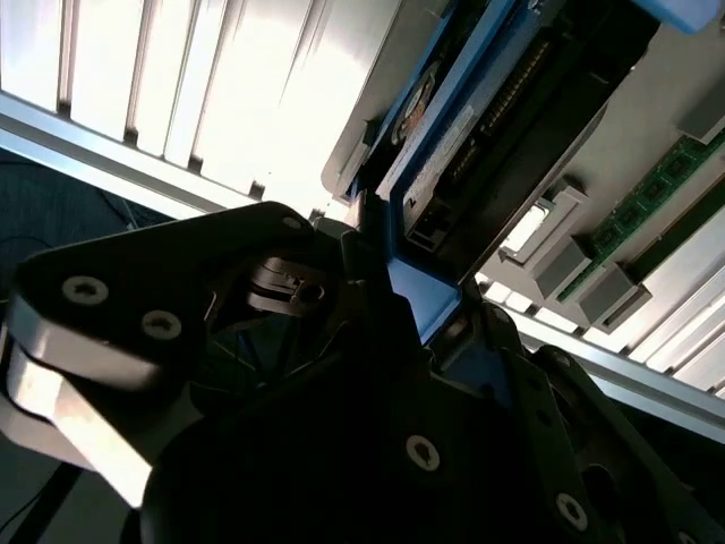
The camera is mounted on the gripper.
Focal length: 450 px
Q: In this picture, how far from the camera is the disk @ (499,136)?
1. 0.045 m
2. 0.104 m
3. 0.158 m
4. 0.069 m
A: 2
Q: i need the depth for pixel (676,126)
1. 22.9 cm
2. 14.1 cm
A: 1
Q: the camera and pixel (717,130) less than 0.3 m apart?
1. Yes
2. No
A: 1
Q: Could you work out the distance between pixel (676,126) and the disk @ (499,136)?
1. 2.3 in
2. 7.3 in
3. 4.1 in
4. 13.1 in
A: 2
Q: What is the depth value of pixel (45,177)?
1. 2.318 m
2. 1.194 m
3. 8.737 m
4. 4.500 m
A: 2
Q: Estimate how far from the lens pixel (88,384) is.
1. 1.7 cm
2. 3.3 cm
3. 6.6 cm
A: 3
